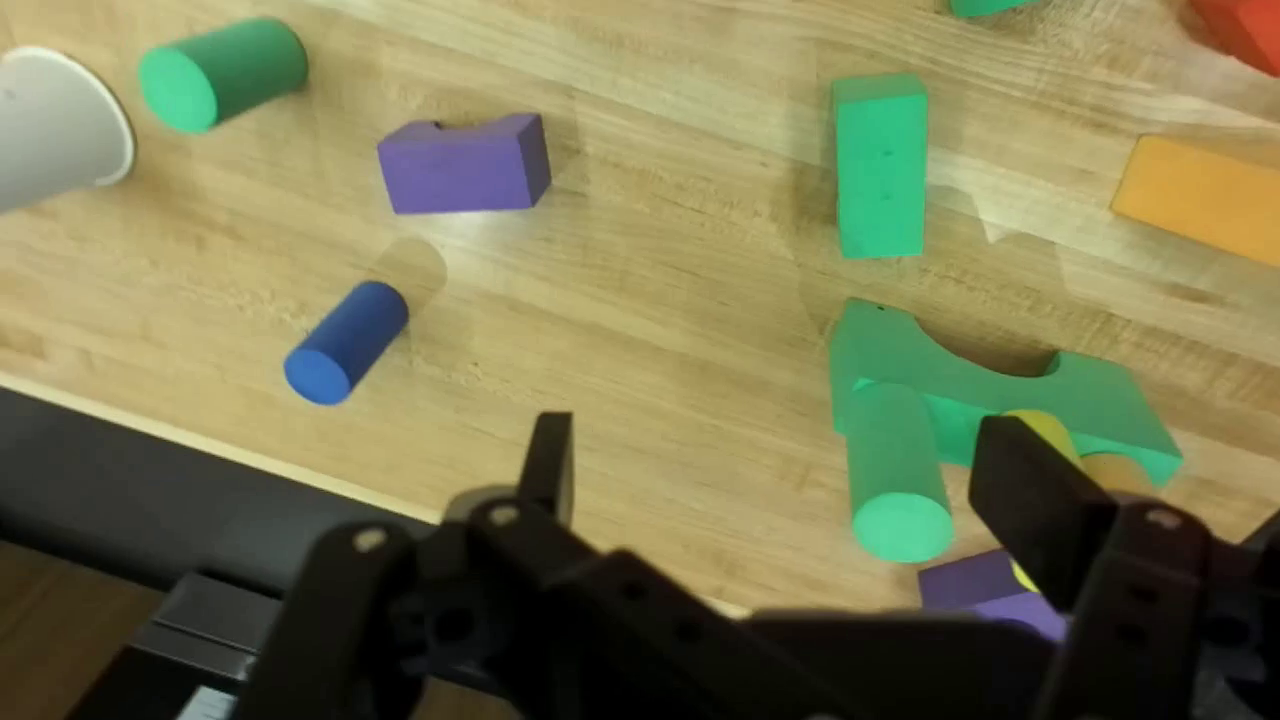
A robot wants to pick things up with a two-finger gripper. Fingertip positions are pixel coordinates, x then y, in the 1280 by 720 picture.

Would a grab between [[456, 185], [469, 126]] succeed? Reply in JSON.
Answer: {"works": false, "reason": "too_narrow"}

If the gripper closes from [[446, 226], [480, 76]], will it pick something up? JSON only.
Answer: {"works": true}

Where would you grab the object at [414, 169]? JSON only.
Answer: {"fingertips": [[439, 77], [504, 226]]}

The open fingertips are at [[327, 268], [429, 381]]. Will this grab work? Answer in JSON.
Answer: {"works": false, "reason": "slips"}

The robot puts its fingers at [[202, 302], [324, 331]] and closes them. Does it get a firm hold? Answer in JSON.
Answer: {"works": false, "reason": "finger_hits_object"}

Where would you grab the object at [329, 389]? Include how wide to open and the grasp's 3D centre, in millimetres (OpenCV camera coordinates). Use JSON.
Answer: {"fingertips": [[300, 314], [385, 379]], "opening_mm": 59, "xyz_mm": [-172, -8, 425]}

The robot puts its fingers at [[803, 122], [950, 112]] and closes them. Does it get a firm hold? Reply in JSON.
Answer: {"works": true}

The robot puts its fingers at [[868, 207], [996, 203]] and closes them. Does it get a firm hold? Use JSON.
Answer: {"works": false, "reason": "finger_hits_object"}

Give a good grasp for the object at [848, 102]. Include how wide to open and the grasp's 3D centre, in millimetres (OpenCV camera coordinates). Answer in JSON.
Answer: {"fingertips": [[812, 165], [941, 150]], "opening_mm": 59, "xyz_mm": [112, -96, 349]}

